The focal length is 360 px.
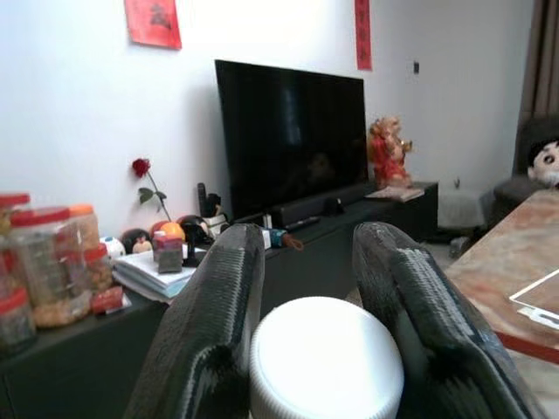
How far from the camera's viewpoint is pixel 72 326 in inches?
32.42

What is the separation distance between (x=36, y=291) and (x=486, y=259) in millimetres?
946

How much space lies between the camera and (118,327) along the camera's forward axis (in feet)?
2.746

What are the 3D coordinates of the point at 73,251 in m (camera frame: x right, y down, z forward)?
(-0.504, 0.113, 0.858)

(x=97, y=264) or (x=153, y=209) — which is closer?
(x=97, y=264)

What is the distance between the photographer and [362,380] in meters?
0.059

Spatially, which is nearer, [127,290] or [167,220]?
[127,290]

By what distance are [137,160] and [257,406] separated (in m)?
1.301

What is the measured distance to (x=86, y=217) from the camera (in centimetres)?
95.7

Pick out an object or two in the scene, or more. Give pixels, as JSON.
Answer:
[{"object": "dark television", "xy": [292, 130]}]

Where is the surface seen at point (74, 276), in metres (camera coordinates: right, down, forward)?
(-0.503, 0.173, 0.859)

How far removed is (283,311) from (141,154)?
1303mm

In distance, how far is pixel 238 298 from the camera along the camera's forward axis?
61 millimetres

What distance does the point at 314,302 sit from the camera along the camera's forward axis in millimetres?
75

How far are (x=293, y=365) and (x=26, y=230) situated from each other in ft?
3.092

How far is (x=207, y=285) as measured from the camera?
0.208ft

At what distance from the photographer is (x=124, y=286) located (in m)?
1.005

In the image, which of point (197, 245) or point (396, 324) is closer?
point (396, 324)
